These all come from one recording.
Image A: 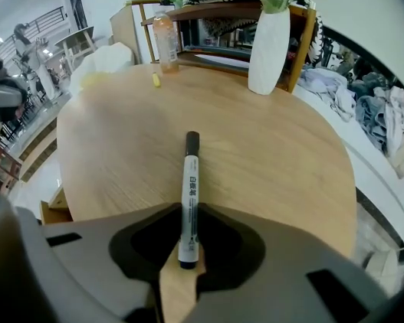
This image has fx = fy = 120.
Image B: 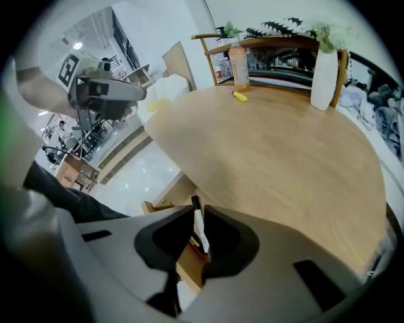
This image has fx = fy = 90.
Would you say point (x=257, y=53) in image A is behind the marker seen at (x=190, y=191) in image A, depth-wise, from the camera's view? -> Yes.
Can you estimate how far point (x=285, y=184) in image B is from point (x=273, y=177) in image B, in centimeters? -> From point (x=273, y=177) in image B to point (x=285, y=184) in image B it is 2.1 cm.
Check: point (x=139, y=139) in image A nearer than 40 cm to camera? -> Yes.
